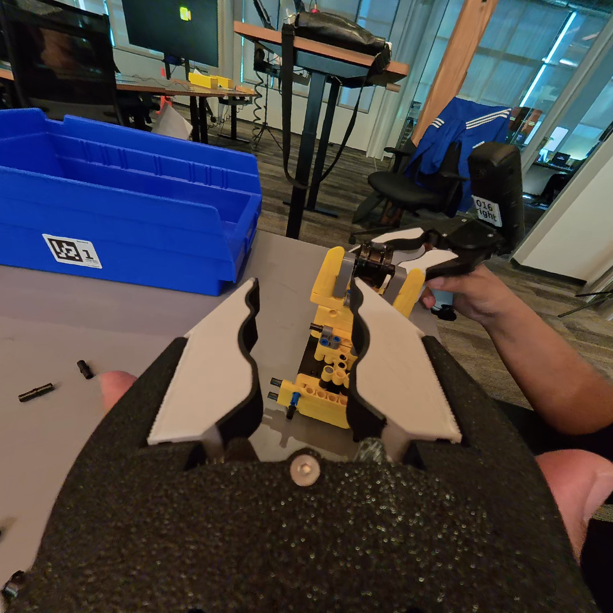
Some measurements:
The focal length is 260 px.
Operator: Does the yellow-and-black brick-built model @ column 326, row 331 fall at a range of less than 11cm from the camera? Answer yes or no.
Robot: no
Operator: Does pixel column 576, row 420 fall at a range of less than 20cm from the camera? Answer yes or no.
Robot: no
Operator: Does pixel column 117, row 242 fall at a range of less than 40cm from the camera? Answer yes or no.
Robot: yes
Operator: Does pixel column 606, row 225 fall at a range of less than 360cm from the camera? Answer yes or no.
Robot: yes
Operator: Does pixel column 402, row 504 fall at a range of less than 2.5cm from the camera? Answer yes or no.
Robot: no
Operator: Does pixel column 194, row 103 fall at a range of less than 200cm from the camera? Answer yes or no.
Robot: no
